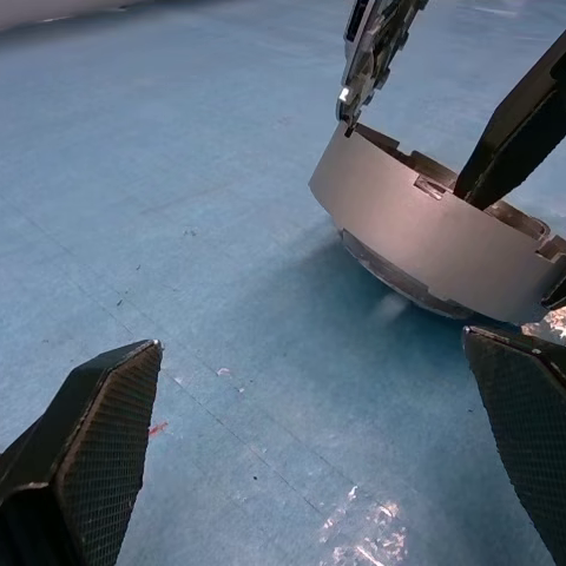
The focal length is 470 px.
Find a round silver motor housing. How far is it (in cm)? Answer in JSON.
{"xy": [462, 260], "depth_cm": 12.6}
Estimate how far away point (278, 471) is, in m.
0.126
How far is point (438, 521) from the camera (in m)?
0.117
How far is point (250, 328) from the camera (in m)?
0.163
